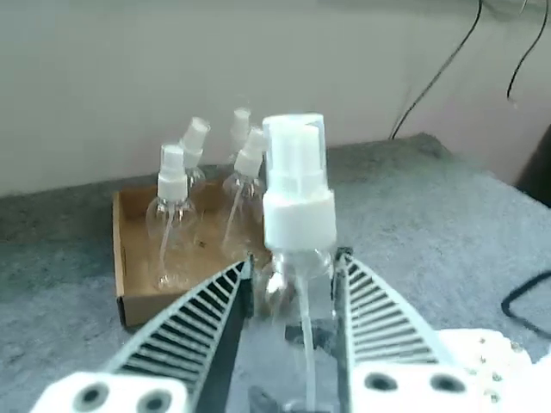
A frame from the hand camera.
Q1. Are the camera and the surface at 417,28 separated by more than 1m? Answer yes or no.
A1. No.

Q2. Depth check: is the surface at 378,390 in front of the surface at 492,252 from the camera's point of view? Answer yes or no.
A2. Yes.

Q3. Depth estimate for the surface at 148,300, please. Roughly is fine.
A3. Measured from the camera, the surface at 148,300 is 0.34m away.

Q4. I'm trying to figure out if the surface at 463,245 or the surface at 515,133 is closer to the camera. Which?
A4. The nearer to the camera, of the surface at 463,245 and the surface at 515,133, is the surface at 463,245.

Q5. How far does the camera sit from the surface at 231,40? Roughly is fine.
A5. In camera coordinates, the surface at 231,40 has a depth of 0.50m.

